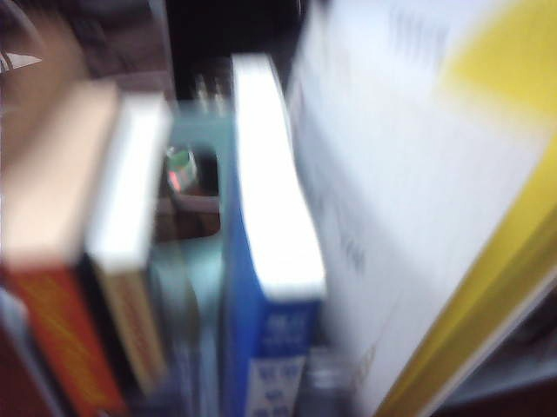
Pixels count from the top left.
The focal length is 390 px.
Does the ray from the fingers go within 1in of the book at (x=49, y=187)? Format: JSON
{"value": false}
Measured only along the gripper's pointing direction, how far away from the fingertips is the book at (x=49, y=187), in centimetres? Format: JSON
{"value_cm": 6.1}
